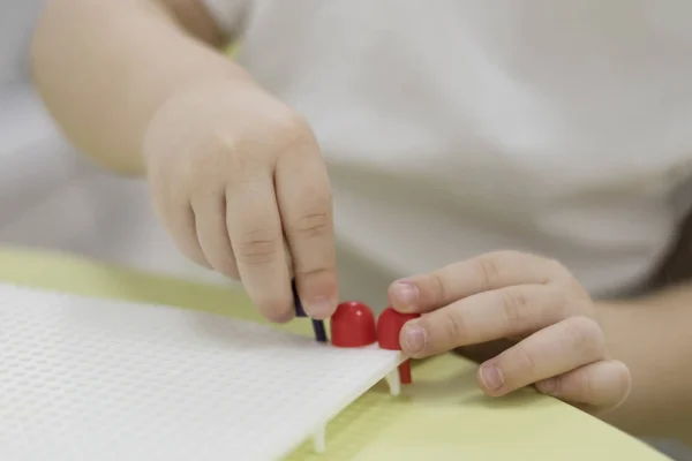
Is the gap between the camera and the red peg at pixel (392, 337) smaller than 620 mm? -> yes
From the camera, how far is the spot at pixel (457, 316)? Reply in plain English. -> From the viewpoint of this photo, the spot at pixel (457, 316) is 333 mm away.
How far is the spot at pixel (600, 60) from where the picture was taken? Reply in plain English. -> From where the picture was taken, the spot at pixel (600, 60) is about 440 mm away.
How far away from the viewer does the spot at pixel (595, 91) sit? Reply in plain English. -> Looking through the camera, the spot at pixel (595, 91) is about 441 mm away.
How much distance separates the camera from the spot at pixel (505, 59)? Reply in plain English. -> From the lens, the spot at pixel (505, 59) is about 449 mm away.
